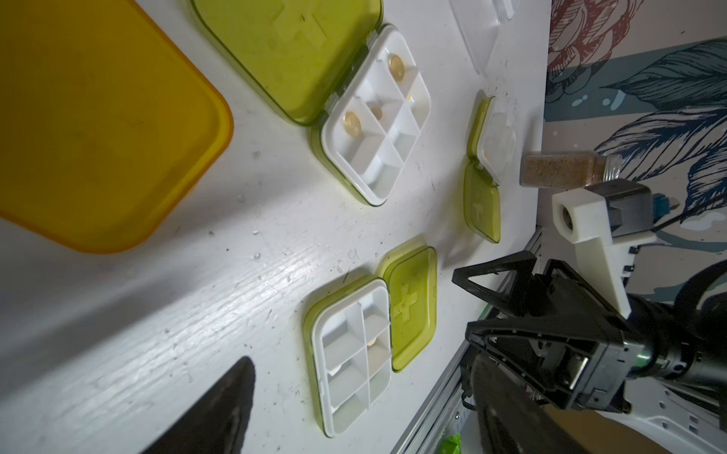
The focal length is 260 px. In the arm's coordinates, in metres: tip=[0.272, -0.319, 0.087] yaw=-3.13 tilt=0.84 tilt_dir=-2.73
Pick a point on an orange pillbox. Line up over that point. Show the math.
Orange pillbox: at (99, 129)
Spot straight below the gripper: (272, 301)
Error right in the picture ≈ -0.058 m
Error up in the picture ≈ 0.082 m
Picture right, in the arm's axes = (cos(yaw), sin(yaw)) = (cos(-3.13), sin(-3.13)) = (-1.000, -0.012)
Picture up, in the arm's axes = (-sin(yaw), cos(yaw)) = (0.012, -1.000)
Move = error right · picture right + error up · picture up = -0.058 · (-1.000, -0.012) + 0.082 · (0.012, -1.000) = (0.059, -0.081) m
New position = tip + move = (0.272, -0.319) + (0.059, -0.081) = (0.331, -0.400) m
Distance to move = √(0.059² + (-0.081)²) = 0.100 m
Lined up before moving (within 0.02 m)? 0.100 ≥ 0.02, so no
